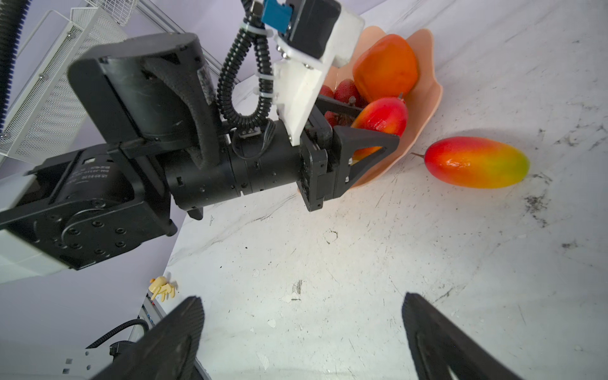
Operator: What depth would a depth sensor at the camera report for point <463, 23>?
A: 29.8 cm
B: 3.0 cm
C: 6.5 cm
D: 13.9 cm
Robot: A
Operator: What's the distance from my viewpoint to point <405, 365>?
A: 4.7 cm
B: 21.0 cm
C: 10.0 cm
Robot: B
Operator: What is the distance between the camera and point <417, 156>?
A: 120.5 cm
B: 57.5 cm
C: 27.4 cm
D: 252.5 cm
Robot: C
